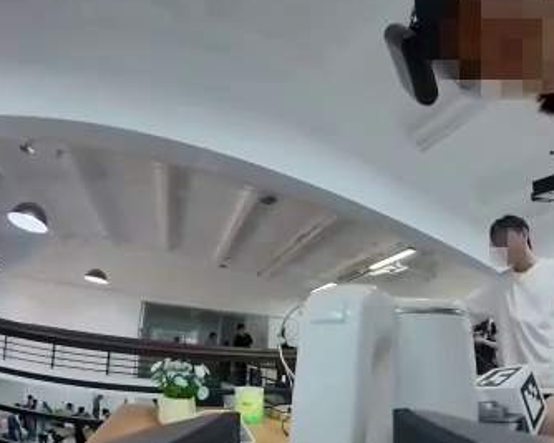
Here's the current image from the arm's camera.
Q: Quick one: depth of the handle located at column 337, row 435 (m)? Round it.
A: 0.07m
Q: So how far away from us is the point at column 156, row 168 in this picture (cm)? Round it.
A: 399cm
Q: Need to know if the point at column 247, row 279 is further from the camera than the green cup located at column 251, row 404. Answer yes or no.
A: Yes
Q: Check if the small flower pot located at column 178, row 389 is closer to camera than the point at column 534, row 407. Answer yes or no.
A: No
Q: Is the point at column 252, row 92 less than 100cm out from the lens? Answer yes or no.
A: No
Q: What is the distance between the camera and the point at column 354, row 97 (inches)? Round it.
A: 104in
